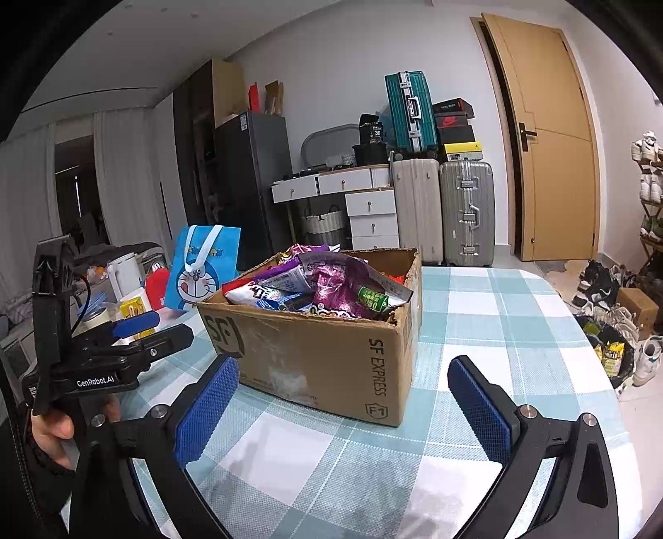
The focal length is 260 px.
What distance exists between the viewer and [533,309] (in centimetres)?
33.9

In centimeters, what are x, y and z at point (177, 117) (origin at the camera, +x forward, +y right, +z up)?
(204.8, -199.6, 203.8)

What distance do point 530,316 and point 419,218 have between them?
5.267 ft

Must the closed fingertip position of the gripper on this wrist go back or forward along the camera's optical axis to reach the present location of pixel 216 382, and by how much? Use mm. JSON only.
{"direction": "back", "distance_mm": 46}

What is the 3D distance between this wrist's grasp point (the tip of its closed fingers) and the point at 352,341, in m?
0.051

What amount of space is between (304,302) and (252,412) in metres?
0.142

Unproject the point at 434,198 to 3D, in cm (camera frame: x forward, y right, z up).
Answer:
(168.6, 65.6, 64.0)

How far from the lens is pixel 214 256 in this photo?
0.680 m

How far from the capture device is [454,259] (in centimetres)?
181.3

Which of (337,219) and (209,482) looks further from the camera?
(337,219)

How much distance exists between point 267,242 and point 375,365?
238.3cm

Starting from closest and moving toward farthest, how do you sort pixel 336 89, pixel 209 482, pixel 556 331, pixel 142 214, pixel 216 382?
pixel 216 382, pixel 209 482, pixel 556 331, pixel 336 89, pixel 142 214

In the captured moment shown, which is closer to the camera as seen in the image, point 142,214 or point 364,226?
point 364,226

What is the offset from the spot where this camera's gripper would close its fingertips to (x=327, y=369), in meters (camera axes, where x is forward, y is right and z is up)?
(0.074, -0.015, -0.032)

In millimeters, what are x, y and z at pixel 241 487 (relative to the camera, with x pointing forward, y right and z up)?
(157, -89, -174)

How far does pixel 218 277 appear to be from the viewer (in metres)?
0.690

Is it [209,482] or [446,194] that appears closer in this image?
[209,482]

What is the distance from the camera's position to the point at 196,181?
7.933 ft

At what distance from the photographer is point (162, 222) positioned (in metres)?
2.964

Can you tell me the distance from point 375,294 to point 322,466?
0.156 m

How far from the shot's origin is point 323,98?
7.263ft

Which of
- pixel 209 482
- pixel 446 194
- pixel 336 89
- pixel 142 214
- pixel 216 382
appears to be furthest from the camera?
pixel 142 214

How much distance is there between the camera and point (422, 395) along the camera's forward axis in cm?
24.3

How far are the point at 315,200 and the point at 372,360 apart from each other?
230.2 centimetres

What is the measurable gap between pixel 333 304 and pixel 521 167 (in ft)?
7.518

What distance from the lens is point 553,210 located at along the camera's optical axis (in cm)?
160.5

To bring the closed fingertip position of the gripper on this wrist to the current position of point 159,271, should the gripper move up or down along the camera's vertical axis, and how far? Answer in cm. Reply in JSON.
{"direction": "up", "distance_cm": 9.9}
